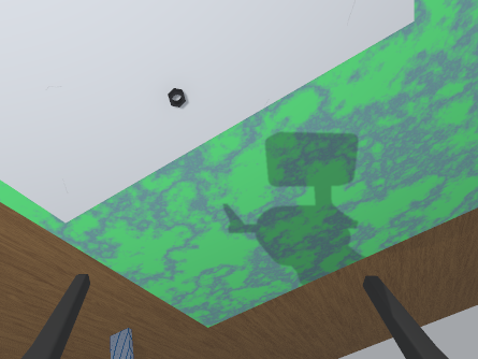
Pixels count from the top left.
Is it more than 66 centimetres from the camera to the nut at pixel (176,102)? Reply YES or NO. NO
Given 20 centimetres, is the spot at pixel (432,76) nearer the camera than that? Reply YES or NO. NO
Report the depth value at the spot at pixel (327,152). Measure in centimeters. Reply in plain English. About 38.3 centimetres from the camera.
Tell me which of the spot at pixel (25,115) and the spot at pixel (402,40) sits nearer to the lens. Reply in plain English. The spot at pixel (25,115), it seems.
How far from the nut at pixel (176,102) is the spot at pixel (402,40) (centimeters)? Reply in plain English. Just about 20.4 centimetres.
The spot at pixel (155,212): less than 61 centimetres from camera? Reply YES or NO. YES
